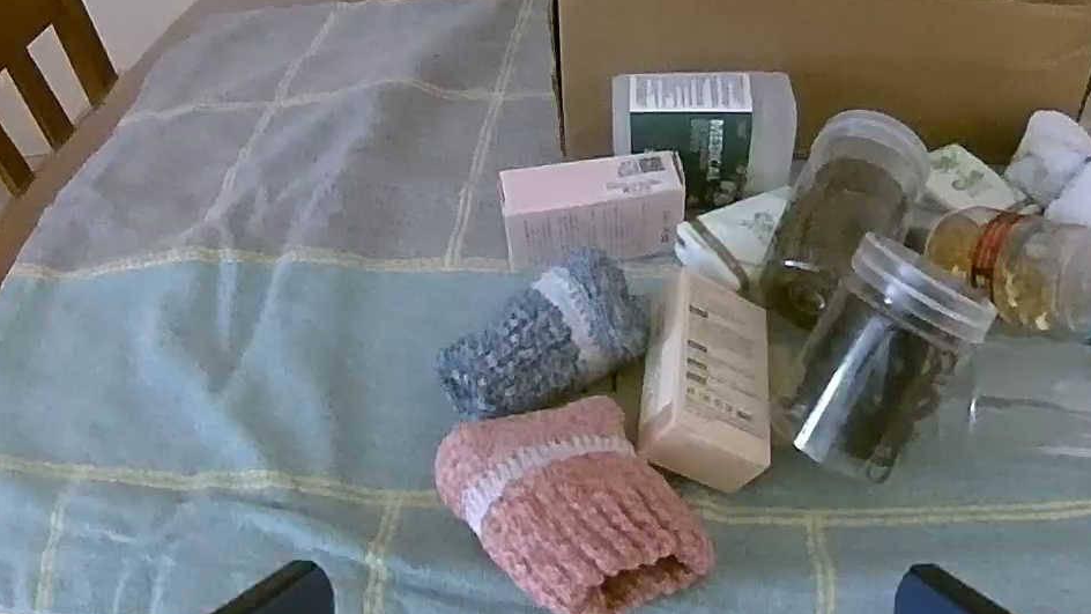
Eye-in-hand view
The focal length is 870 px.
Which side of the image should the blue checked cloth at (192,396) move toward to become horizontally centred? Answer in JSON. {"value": "right"}
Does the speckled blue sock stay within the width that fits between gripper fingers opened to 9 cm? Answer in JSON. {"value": true}
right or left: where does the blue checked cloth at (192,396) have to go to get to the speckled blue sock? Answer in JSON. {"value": "right"}
